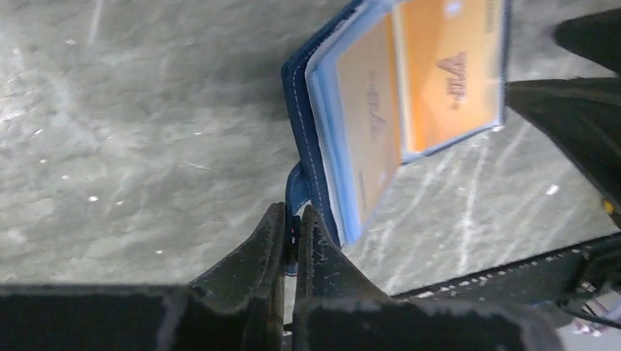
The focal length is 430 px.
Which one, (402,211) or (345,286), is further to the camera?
(402,211)

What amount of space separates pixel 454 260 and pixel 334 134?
207mm

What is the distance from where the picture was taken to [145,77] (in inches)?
6.68

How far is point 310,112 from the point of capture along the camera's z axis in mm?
155

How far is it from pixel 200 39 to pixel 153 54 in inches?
0.76

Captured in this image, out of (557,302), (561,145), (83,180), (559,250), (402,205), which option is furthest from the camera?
(557,302)

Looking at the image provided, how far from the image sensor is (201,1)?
0.163 meters

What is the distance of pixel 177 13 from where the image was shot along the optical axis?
6.37 inches

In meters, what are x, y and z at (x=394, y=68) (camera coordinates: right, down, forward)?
(0.039, -0.050, 0.195)

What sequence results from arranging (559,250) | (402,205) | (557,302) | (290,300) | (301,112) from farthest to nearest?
(557,302), (559,250), (402,205), (301,112), (290,300)

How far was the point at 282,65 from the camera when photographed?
190 mm

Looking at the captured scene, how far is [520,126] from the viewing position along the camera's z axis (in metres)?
0.280

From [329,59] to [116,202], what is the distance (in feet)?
0.378

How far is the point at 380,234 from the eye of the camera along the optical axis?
0.278 metres

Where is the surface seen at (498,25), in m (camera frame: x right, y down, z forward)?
(0.098, -0.079, 0.219)

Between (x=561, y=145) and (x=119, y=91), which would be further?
(x=561, y=145)

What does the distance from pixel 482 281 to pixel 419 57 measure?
9.39 inches

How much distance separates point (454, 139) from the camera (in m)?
0.245

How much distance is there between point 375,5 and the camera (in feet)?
0.599

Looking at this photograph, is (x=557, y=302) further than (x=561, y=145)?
Yes

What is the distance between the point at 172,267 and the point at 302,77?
0.434 feet

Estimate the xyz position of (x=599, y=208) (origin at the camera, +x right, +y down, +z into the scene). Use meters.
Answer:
(0.266, 0.030, 0.386)

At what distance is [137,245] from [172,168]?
0.046 m
